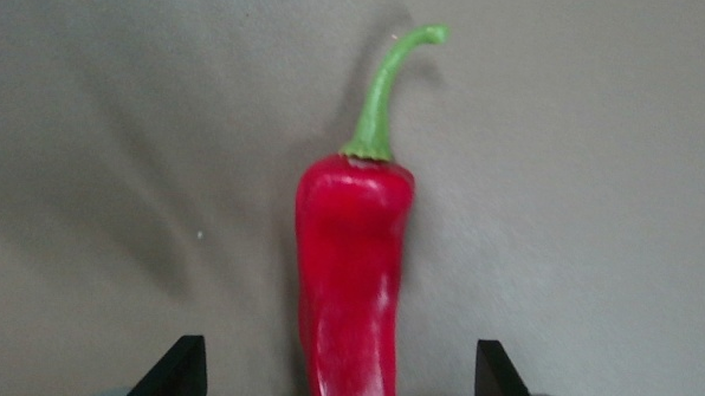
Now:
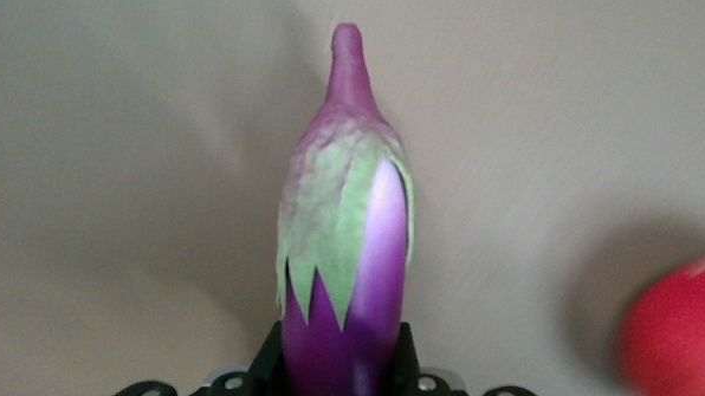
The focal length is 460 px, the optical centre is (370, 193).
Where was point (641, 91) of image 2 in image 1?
[460, 328]
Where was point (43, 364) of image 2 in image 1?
out of view
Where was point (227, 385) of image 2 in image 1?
on the gripper
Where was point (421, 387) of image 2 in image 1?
on the gripper
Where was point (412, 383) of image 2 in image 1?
on the gripper
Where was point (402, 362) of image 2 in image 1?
on the gripper
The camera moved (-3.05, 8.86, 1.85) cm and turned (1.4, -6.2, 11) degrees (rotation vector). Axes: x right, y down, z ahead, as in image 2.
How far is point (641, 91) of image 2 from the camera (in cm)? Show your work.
Match in image 1: (460, 328)
Lens distortion: small
Without the rotation = (460, 328) rotated by (-1.4, 6.2, -11) degrees = (540, 319)
Shift in y = 319 - 91 = 228 px
Pixels from centre = 319 - 193 = 126 px
Depth = (focal length * move down - pixels from centre * move ahead) / shift = (460 * 8.86 - 126 * 1.85) / 228 = (4075.6 - 233.1) / 228 = 3842.5 / 228 = 16.9 cm
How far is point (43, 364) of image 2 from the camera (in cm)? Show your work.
Match in image 1: out of view, so can't triangulate
Depth ~ 17.9 cm
